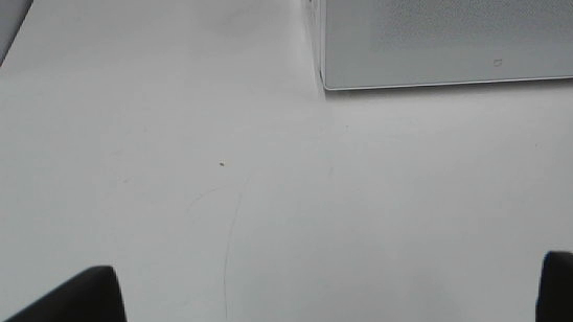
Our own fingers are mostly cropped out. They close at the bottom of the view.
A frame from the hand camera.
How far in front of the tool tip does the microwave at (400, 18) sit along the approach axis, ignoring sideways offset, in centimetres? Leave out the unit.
39.0
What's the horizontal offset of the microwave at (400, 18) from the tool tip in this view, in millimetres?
68 right
